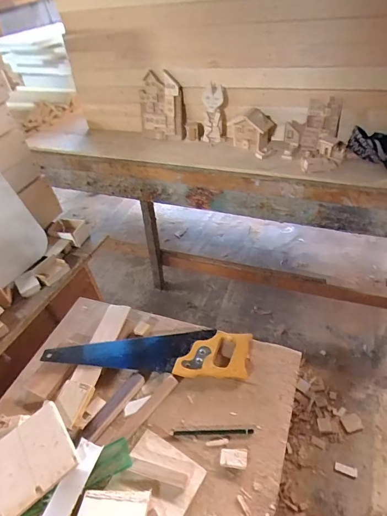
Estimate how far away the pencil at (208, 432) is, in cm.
57.1
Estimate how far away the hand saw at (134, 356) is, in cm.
68.2
